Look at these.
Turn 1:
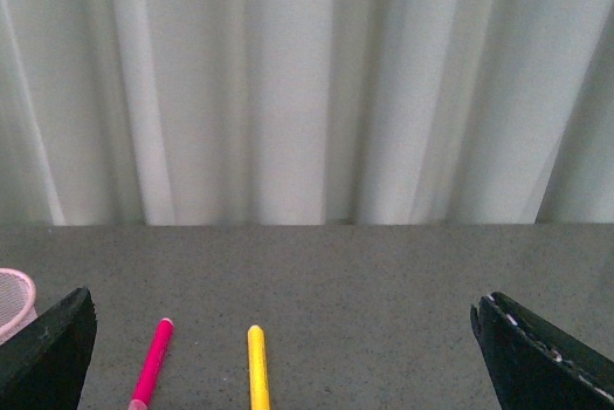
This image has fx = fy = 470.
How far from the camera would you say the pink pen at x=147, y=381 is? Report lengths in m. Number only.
0.406
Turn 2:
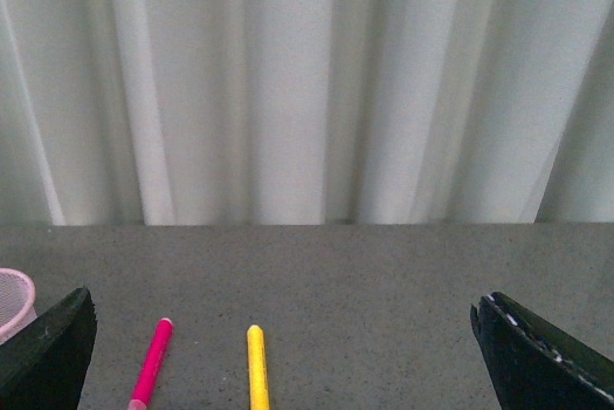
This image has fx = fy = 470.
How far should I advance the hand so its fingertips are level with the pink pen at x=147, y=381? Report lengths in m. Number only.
0.196
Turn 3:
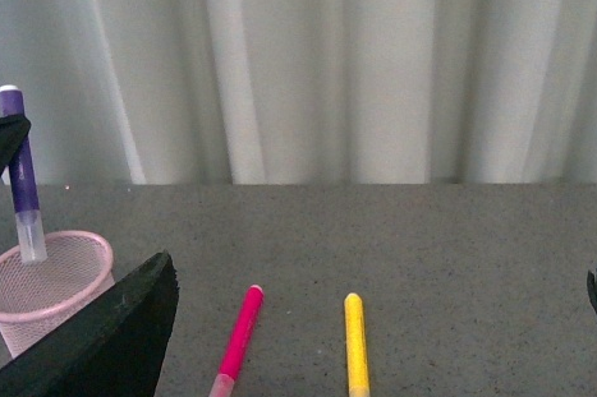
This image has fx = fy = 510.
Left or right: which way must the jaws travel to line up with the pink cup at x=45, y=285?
left
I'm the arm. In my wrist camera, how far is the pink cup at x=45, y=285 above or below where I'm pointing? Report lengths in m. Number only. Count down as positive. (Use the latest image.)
0.202
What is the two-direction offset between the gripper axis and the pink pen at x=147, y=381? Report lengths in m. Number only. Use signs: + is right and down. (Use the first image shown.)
(-0.089, 0.271)
